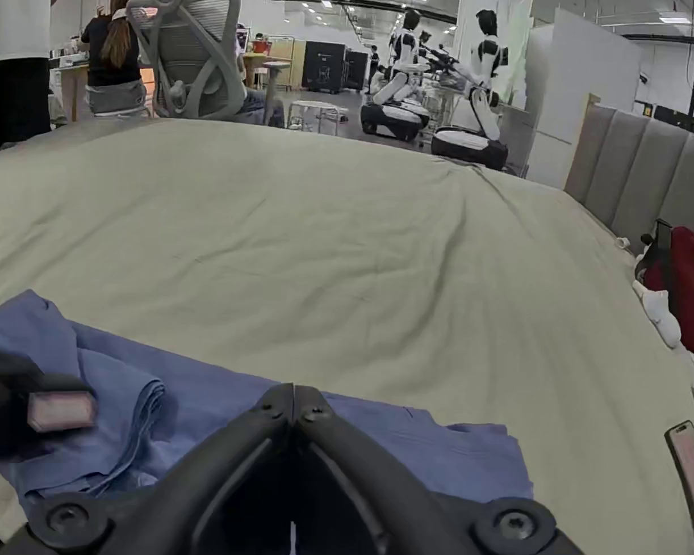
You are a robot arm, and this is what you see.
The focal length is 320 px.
The spot at (403, 379) appears at a camera distance of 275 millimeters.
Ranking the spot at (222, 246) and the spot at (302, 189) by depth, the farther comes out as the spot at (302, 189).
Comparing the spot at (71, 17) with the spot at (256, 236), the nearer to the camera is the spot at (256, 236).
The spot at (520, 115) sits 2861 millimeters from the camera.
The distance between the lens and the spot at (306, 332) is 299 millimeters.
